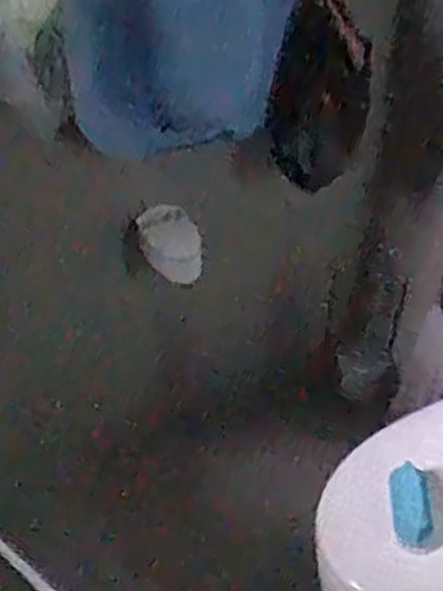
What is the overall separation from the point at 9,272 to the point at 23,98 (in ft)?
1.052

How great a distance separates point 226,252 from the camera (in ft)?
4.493

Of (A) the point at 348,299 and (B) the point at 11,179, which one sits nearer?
(B) the point at 11,179

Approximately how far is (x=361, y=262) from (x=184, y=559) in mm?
618

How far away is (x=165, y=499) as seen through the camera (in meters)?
1.456

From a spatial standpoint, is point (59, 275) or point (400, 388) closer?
point (59, 275)

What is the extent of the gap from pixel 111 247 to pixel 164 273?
107 mm

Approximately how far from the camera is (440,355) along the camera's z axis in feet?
4.726

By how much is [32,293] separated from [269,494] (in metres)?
0.532

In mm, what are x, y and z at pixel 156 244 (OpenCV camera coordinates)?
(-108, -82, 1408)

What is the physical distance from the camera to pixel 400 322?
1399 mm

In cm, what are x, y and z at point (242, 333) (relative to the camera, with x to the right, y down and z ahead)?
(3.8, 6.9, 148.0)

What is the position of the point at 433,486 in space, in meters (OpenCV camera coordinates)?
(0.312, 0.280, 1.188)

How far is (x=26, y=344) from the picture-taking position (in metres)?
1.370

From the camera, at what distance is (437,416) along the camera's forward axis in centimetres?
131.0

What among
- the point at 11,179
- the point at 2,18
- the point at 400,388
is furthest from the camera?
the point at 400,388

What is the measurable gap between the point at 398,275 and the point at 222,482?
490 millimetres

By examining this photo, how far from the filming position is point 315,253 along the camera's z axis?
1.304 m

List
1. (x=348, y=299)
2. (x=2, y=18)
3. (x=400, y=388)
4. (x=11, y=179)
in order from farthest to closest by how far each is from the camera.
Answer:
(x=400, y=388) → (x=348, y=299) → (x=11, y=179) → (x=2, y=18)

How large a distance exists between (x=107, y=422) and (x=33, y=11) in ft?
2.241

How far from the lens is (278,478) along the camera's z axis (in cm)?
142.9

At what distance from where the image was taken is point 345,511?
1176 mm

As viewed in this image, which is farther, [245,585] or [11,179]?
[245,585]
